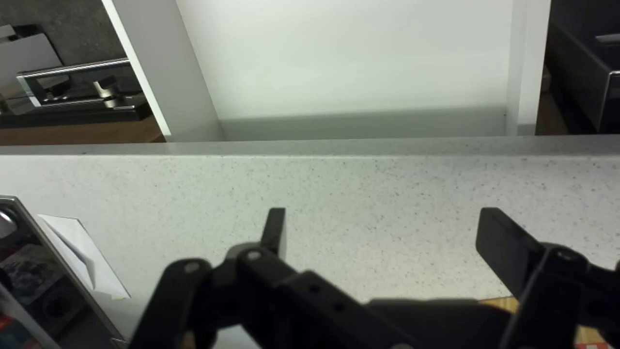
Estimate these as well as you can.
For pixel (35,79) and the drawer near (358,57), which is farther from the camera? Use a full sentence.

Of pixel (35,79) and the drawer near (358,57), the one sitting further away is pixel (35,79).

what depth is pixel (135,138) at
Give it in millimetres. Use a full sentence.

Measured from the camera, pixel (135,138) is 461 millimetres away.

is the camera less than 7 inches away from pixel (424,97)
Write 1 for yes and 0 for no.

0

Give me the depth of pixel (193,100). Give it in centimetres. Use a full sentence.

The camera is separated from pixel (193,100) by 46.2 centimetres.

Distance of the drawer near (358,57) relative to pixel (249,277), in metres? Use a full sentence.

As the crow flies, pixel (249,277) to the drawer near (358,57) is 0.343 metres.

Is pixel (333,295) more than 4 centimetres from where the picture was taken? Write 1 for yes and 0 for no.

1

